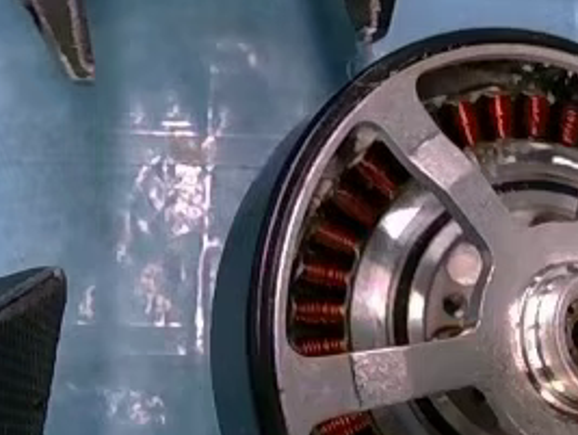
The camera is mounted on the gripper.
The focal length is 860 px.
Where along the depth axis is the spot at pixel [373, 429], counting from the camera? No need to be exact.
About 123 millimetres
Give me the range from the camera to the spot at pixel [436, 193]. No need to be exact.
About 127 millimetres
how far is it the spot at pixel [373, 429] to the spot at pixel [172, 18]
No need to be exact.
About 90 millimetres
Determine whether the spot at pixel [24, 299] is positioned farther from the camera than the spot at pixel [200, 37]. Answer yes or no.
No
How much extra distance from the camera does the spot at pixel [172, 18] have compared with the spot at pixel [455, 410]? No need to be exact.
About 46 millimetres
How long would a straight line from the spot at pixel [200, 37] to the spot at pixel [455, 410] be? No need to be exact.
About 88 millimetres
